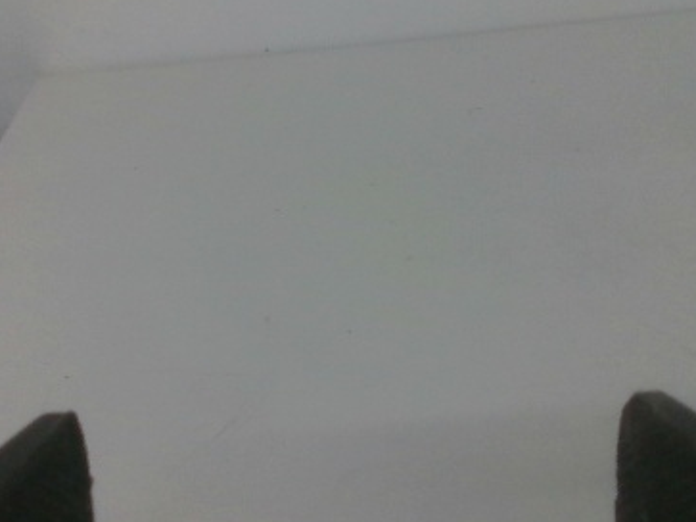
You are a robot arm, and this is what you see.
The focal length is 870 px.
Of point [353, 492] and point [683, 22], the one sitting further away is point [683, 22].
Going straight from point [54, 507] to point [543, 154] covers 41.2 cm.
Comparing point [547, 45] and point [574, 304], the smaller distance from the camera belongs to point [574, 304].
